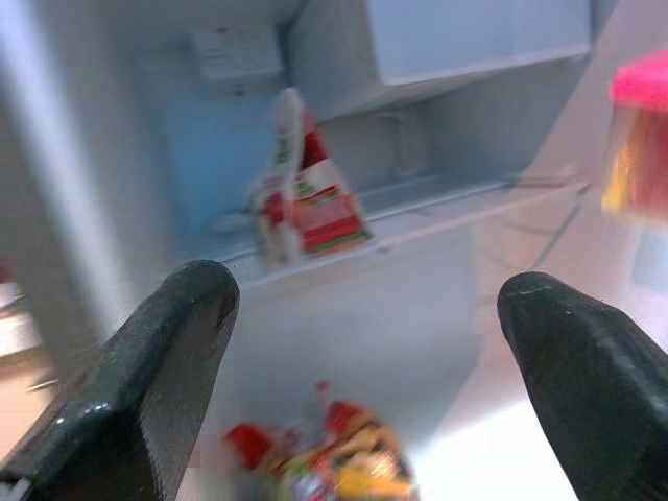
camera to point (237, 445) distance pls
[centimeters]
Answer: 29.4
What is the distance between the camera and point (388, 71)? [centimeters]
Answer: 25.2
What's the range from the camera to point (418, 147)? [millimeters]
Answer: 505
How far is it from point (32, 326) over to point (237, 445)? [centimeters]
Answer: 19.2
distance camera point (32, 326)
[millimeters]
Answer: 141
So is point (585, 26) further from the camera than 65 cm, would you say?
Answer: nope
